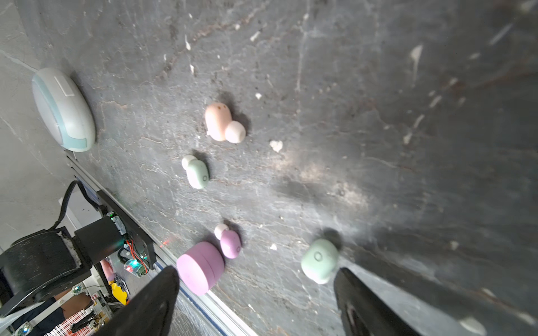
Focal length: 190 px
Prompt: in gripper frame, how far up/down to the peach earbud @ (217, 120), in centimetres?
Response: 6.1 up

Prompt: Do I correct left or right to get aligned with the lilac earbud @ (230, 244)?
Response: left

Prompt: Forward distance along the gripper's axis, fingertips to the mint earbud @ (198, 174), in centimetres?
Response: 6.5

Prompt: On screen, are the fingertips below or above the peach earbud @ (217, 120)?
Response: below

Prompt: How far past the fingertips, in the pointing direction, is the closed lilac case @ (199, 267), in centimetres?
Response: 5.0

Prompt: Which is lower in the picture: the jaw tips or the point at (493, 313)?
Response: the point at (493, 313)

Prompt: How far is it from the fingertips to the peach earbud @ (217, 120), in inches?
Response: 3.2

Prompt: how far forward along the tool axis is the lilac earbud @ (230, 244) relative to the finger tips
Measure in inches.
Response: 1.8

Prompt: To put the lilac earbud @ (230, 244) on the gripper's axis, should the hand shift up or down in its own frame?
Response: down

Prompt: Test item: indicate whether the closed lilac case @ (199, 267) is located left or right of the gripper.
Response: left

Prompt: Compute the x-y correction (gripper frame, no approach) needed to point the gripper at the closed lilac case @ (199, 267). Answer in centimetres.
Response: 5.0 to the left, 6.0 down

